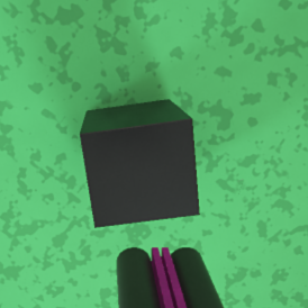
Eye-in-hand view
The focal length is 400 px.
Query: What depth does the camera see the block seen at (140, 163) at? Roughly is fine.
Result: 0.19 metres.
Query: What's the depth of the spot at (303, 96) in this frame? Roughly is fine.
Result: 0.27 metres.
Query: Let me know the depth of the spot at (238, 305). Roughly is fine.
Result: 0.30 metres.
Query: From the viewpoint of this shot, is the spot at (25, 228) under 0.2 metres away? (yes/no)
Result: No.
Query: Find the distance between the spot at (6, 251) and the camera. Roughly is fine.
Result: 0.27 metres.
Query: In this picture, how far from the camera is the spot at (216, 110)? Roughly is fine.
Result: 0.26 metres.
Query: How far are the block seen at (140, 163) and the spot at (202, 110) from each other? Roughly is fine.
Result: 0.09 metres.
Query: What's the z-distance of the spot at (303, 305) from the camera? Roughly is fine.
Result: 0.31 metres.
